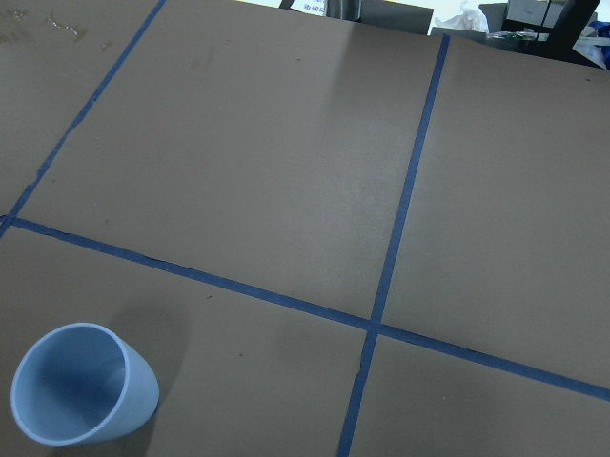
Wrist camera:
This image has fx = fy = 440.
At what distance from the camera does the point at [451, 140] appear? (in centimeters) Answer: 50.8
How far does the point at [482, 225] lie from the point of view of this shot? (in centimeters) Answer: 45.8
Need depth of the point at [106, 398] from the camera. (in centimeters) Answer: 38.0
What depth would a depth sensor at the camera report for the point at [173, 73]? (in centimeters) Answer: 56.4
